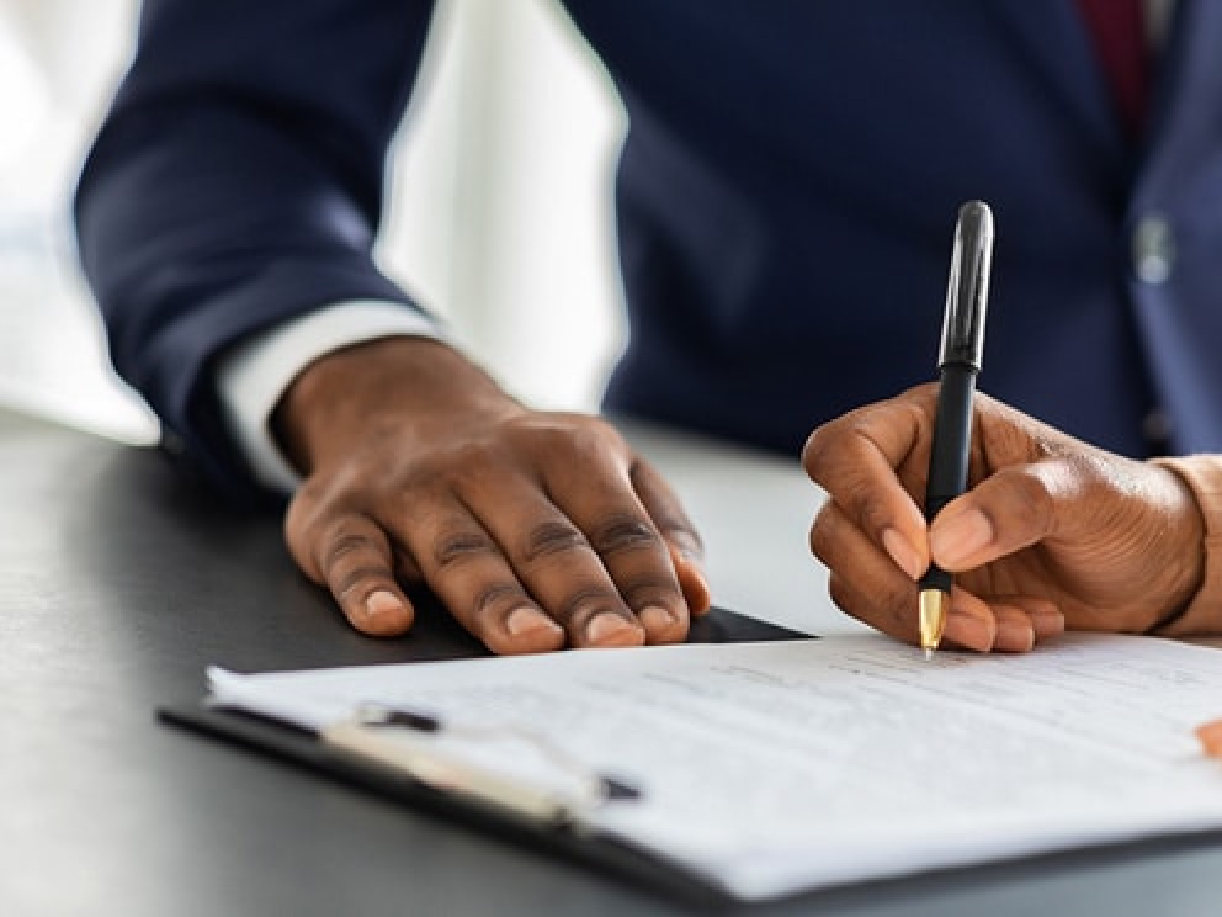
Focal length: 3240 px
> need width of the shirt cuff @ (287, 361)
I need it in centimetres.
8.0
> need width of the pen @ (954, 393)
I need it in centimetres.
1.1
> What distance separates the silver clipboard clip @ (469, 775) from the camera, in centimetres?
83.1
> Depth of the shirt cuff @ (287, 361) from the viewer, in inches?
50.0
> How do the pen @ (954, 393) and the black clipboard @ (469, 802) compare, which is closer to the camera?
black clipboard
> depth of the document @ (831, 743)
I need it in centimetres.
88.9
